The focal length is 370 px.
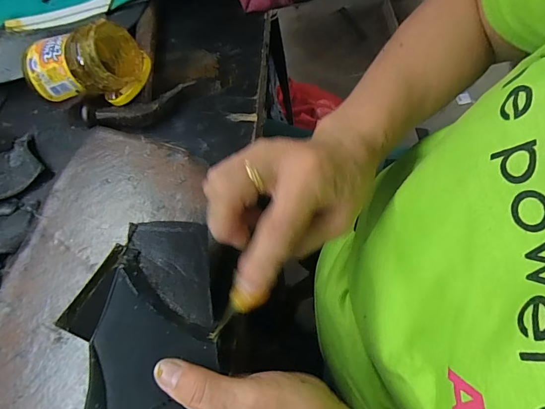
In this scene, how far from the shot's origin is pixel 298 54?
128.3 centimetres

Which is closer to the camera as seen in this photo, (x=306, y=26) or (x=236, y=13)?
(x=236, y=13)

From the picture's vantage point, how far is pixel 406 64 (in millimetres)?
295

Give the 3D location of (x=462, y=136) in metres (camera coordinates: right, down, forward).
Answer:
(0.117, -0.042, 0.227)

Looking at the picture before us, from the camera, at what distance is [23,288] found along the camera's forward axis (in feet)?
1.016

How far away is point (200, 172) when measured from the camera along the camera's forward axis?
345mm

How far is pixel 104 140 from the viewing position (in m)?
0.358

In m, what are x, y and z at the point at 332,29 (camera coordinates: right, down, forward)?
(0.219, -0.642, 1.347)

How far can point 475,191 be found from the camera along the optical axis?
0.205m

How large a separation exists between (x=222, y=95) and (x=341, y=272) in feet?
0.720

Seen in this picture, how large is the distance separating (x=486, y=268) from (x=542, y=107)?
86 millimetres

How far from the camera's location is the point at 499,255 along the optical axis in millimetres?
195

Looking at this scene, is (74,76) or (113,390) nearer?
(113,390)

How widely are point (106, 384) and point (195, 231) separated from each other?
4.58 inches

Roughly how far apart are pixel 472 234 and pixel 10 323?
35.0 cm

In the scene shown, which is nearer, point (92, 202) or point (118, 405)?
point (118, 405)

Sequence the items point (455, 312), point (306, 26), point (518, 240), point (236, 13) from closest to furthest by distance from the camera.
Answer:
1. point (518, 240)
2. point (455, 312)
3. point (236, 13)
4. point (306, 26)

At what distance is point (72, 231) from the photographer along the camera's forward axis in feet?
1.069

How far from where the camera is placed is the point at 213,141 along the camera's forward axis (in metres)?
0.372

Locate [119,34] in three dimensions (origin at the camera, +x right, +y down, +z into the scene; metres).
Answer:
(-0.140, -0.155, 0.335)

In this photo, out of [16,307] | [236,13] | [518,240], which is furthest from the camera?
[236,13]

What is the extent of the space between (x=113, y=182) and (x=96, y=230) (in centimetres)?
4.7

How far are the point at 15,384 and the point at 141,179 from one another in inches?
7.43
